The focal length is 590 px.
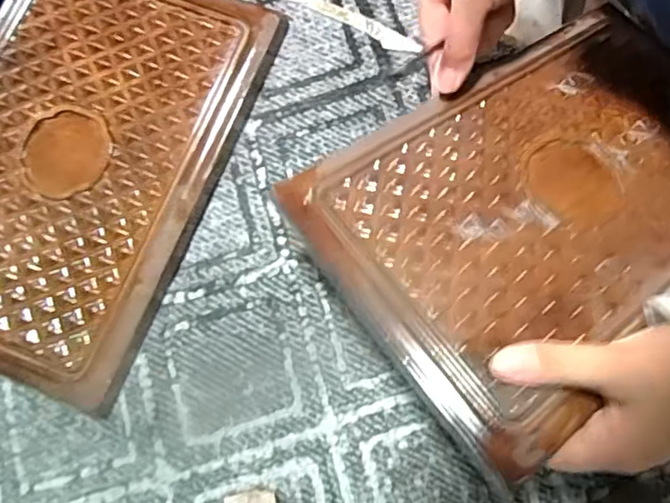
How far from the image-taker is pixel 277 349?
1.418 ft

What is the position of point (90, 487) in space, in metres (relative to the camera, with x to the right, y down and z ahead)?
(-0.158, 0.156, 0.443)

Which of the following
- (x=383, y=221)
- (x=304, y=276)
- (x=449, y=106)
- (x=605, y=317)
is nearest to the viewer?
(x=605, y=317)

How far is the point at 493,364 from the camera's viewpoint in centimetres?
29.0

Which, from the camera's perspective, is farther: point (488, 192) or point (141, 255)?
point (141, 255)

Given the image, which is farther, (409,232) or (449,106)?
(449,106)

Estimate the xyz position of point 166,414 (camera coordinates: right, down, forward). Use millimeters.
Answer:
(-110, 110, 441)

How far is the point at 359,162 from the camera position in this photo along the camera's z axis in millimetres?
359

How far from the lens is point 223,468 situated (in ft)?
1.41

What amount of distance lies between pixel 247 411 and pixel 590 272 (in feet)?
0.82

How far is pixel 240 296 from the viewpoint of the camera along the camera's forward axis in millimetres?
444

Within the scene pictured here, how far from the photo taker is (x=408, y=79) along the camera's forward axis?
1.421 feet

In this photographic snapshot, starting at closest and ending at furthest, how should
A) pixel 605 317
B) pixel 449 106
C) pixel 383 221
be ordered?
pixel 605 317
pixel 383 221
pixel 449 106

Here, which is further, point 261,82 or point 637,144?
point 261,82

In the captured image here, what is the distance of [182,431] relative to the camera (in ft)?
1.44

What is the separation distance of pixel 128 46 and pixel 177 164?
0.346 feet

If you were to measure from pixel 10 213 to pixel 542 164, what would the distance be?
14.85 inches

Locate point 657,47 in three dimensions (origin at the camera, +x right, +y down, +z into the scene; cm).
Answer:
(23.9, -15.1, 39.1)

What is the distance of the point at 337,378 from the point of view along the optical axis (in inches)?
16.57

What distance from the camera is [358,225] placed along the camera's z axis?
1.119ft

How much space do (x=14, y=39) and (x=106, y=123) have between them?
107mm

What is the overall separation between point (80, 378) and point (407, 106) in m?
0.29

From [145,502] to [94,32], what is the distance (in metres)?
0.34
